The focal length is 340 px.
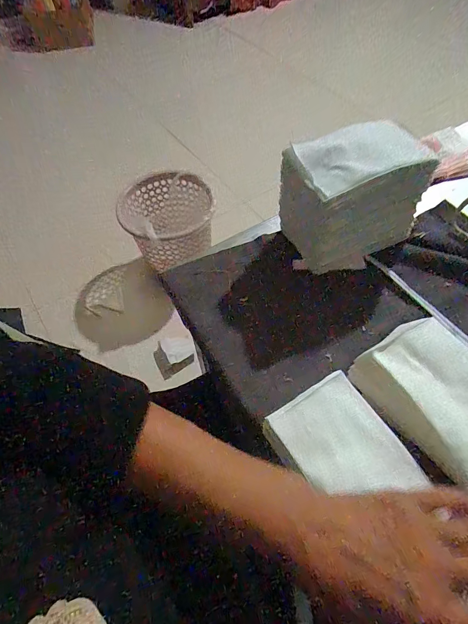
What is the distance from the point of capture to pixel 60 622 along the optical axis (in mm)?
172

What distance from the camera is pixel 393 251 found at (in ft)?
1.444

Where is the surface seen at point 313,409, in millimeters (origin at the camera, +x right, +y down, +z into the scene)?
(73, 90, 319)

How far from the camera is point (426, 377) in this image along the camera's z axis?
315 millimetres

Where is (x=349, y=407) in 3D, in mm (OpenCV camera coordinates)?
(106, 88, 317)

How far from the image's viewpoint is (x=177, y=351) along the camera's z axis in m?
0.949

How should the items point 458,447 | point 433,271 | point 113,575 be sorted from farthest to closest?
point 433,271 → point 458,447 → point 113,575

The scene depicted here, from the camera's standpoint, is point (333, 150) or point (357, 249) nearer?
point (333, 150)

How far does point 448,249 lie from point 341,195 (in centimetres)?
19.3

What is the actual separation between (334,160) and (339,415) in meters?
0.255

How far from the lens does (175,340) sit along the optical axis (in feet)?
3.170

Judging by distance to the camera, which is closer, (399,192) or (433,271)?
(399,192)

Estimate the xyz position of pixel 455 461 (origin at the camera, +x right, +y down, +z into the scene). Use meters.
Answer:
(0.179, 0.121, 0.278)

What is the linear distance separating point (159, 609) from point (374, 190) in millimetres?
384

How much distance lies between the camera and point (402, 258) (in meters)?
0.430

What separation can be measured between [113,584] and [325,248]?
35.0 centimetres

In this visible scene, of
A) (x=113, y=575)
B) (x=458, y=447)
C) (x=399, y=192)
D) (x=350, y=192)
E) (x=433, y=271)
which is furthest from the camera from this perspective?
(x=433, y=271)

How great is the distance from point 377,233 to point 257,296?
0.534 feet

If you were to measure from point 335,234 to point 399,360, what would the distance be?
0.149 m

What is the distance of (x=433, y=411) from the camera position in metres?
0.300

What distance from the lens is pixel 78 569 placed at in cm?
19.8

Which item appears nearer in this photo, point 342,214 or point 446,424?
point 446,424

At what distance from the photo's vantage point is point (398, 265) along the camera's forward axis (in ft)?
1.394
